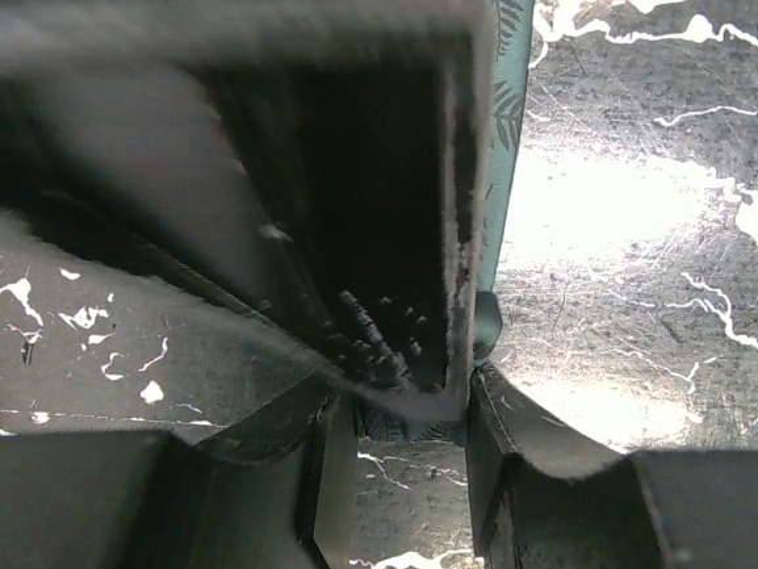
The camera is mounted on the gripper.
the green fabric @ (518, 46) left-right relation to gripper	Right
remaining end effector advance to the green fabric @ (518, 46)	5.8 centimeters
